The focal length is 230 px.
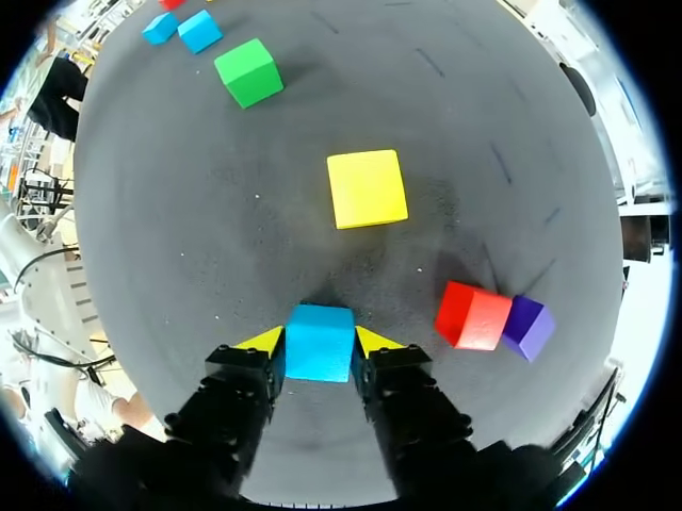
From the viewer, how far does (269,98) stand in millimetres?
116

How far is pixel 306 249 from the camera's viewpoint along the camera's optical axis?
0.394ft

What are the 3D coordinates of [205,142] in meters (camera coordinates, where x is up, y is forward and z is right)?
(0.069, 0.120, -0.079)

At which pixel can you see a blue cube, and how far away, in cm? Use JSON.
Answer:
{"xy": [318, 339], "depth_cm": 9.0}

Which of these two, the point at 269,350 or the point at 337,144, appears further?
the point at 337,144

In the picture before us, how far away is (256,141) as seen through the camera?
0.389ft

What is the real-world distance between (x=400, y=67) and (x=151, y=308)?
0.250 meters

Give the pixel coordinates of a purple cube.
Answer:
(528, 327)

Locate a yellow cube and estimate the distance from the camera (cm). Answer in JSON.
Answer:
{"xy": [368, 187], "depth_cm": 8.7}

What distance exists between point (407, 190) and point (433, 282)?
2.13 inches

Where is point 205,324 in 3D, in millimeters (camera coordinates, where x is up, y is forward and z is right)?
(-50, 127, -79)

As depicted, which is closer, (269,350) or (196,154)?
(269,350)

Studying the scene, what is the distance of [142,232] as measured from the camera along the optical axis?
12.7cm

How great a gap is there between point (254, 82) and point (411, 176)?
0.345 feet

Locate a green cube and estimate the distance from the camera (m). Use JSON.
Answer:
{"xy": [248, 70], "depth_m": 0.087}

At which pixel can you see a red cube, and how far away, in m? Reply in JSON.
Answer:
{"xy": [471, 316], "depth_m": 0.088}

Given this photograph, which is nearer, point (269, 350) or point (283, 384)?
point (269, 350)

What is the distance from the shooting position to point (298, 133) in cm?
11.7

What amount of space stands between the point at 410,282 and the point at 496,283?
0.064 meters

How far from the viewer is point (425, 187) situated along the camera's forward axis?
115 millimetres

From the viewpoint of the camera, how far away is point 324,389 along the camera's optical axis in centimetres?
12.4

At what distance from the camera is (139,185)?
12.5 centimetres
